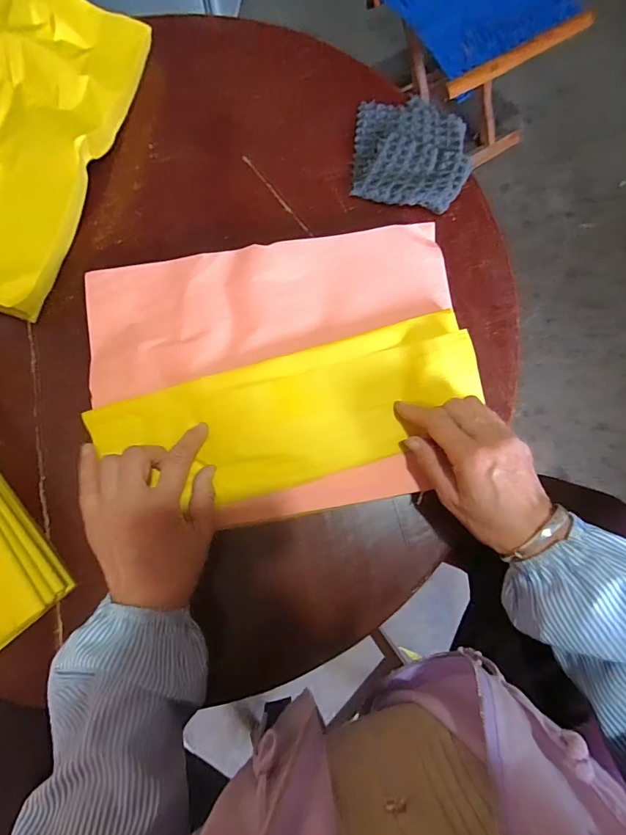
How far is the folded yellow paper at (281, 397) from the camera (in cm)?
38.9
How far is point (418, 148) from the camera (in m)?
0.452
